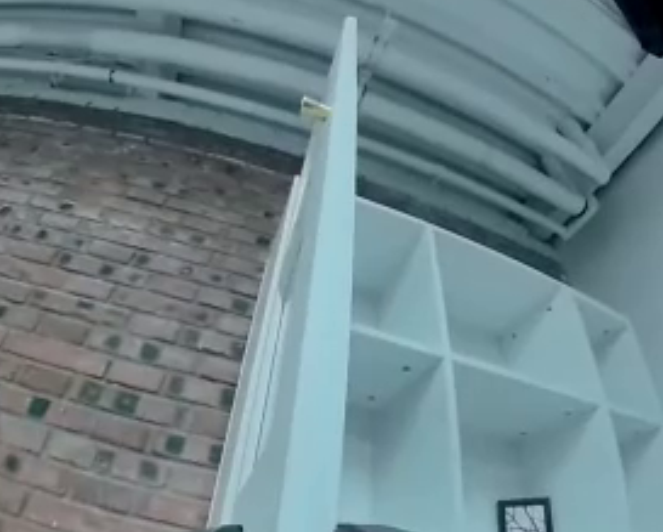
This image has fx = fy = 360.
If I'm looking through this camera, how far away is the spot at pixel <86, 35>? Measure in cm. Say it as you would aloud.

one hundred centimetres

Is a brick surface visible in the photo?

Yes, it is.

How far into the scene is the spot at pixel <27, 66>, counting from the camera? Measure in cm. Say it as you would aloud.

one hundred one centimetres

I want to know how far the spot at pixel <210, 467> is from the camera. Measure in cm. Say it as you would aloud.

fifty-six centimetres

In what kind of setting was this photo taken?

An indoor room.

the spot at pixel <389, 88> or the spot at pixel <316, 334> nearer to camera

the spot at pixel <316, 334>

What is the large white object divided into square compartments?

It is a white shelving unit with open cubbies.

